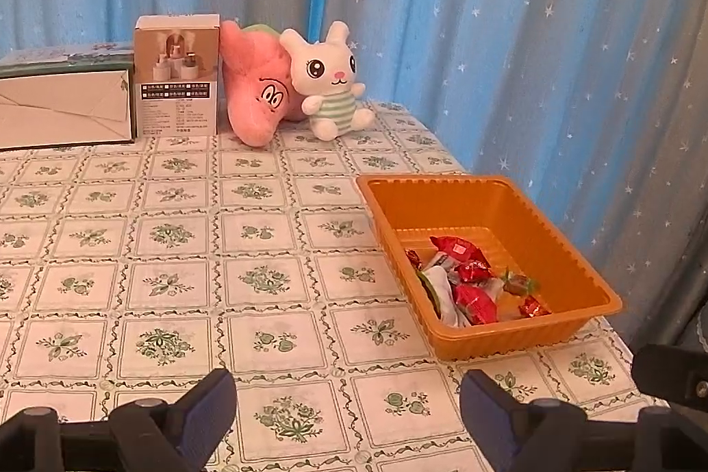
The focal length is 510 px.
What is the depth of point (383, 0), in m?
0.904
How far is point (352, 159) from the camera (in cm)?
78.4
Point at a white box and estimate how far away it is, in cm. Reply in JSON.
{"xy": [174, 48], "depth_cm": 70.3}
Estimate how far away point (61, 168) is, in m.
0.660
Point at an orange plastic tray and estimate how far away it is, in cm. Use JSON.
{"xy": [413, 209], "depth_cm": 63.2}
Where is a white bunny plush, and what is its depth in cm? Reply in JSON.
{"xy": [322, 70], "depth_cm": 76.6}
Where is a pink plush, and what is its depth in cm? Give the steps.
Location: (261, 94)
Opposite edges: (224, 86), (290, 76)
Apparent size = √((290 - 224)² + (86 - 76)²) = 67 px
Physical size ≈ 10.9 cm
Distance from the camera = focal length × physical size / apparent size = 510 × 10.9 / 67 = 83.0 cm
